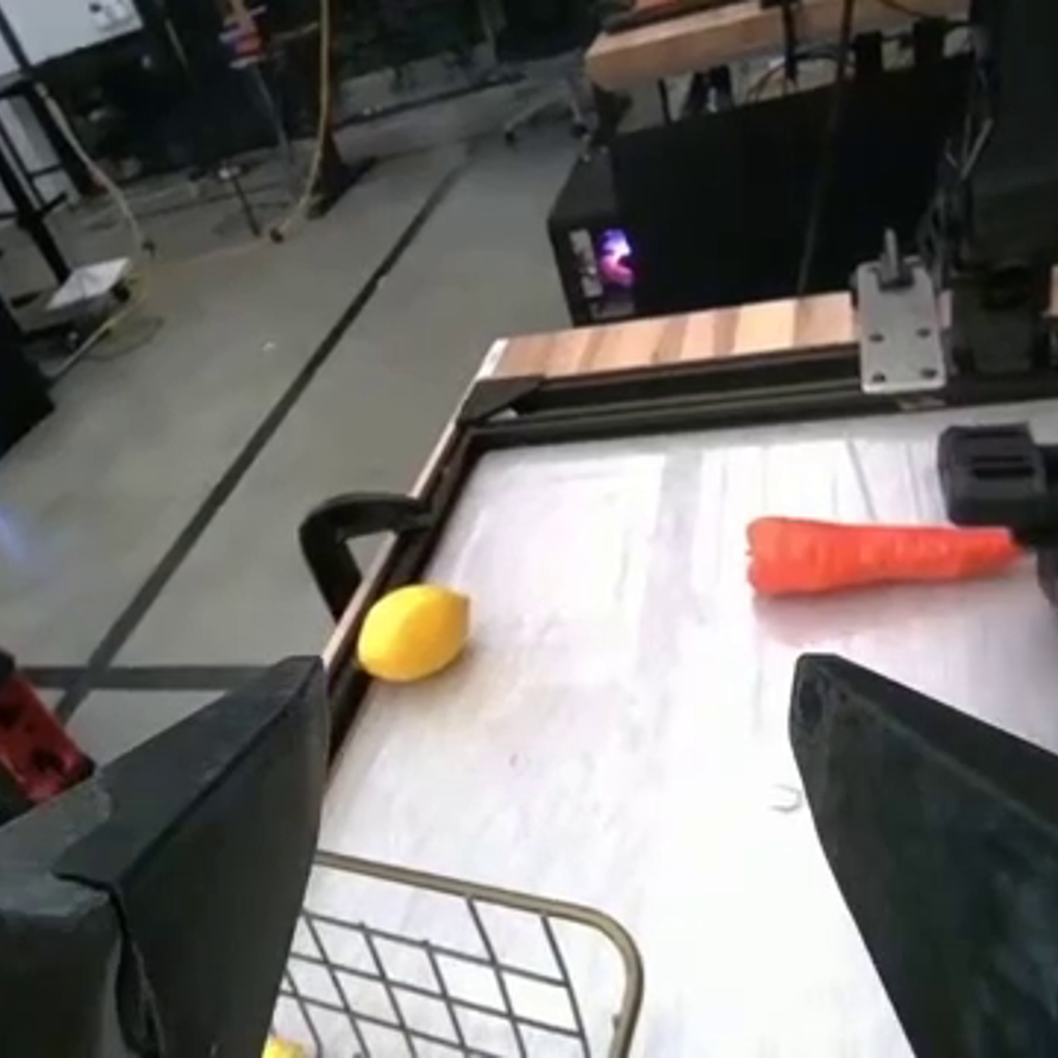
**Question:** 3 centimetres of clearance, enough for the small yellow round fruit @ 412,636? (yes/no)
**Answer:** no

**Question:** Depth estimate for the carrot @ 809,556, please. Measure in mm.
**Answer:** 501 millimetres

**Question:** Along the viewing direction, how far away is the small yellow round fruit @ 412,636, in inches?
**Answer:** 21.1 inches

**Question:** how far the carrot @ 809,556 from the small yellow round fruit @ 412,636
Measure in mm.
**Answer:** 219 millimetres

